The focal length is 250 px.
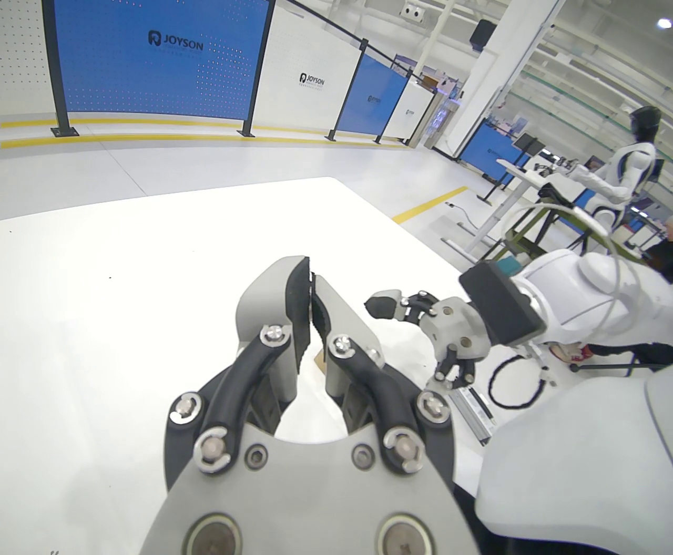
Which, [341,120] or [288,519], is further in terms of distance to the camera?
[341,120]

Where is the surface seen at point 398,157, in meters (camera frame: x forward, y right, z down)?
(3.920, 1.270, -1.940)

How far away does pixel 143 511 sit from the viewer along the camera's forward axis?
18.9cm

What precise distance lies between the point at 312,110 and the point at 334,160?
0.707 metres

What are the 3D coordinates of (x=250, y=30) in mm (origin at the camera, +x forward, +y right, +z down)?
(1841, -529, -1954)

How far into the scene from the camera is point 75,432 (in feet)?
0.681

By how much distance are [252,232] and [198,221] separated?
9.6 centimetres

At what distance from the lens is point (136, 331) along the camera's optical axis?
11.37 inches

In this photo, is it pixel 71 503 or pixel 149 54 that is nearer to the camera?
pixel 71 503

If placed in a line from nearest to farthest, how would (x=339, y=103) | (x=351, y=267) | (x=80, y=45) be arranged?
(x=351, y=267) → (x=80, y=45) → (x=339, y=103)

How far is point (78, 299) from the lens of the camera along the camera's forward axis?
0.939 ft

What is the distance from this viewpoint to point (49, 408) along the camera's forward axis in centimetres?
21.0

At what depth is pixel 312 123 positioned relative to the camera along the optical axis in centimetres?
307.8

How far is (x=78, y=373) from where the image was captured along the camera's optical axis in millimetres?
239

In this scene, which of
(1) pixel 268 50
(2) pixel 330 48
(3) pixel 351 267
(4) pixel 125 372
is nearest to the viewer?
(4) pixel 125 372

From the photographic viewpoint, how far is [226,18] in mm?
1667

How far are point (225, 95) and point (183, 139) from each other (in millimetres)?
579

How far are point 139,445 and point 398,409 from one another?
26.9 centimetres

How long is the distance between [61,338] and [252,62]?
2.616 meters

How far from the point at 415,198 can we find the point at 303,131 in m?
1.594

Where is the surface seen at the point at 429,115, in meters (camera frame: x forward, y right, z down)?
(4.594, 2.099, -3.114)

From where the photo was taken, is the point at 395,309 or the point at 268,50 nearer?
the point at 395,309

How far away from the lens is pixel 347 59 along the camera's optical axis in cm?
276.7
